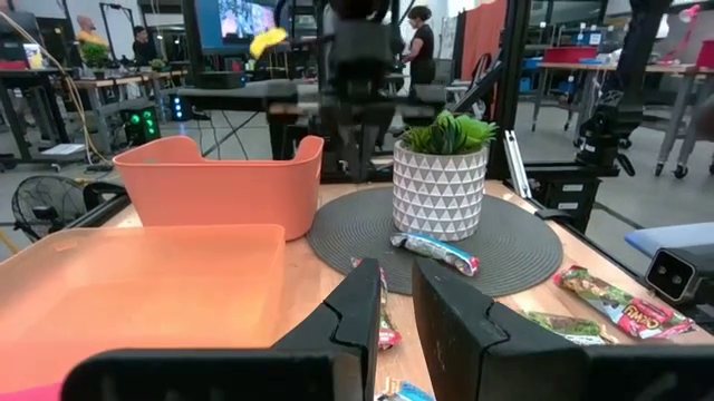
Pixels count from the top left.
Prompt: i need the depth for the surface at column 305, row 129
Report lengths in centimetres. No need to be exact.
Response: 104 centimetres

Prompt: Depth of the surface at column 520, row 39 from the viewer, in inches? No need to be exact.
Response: 26 inches

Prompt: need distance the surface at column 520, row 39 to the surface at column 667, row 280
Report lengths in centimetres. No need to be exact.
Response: 48 centimetres

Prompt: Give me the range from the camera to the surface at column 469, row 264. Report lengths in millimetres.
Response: 422 millimetres

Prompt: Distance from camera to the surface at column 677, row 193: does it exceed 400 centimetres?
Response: no

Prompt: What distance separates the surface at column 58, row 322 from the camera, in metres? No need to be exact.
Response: 0.35 metres

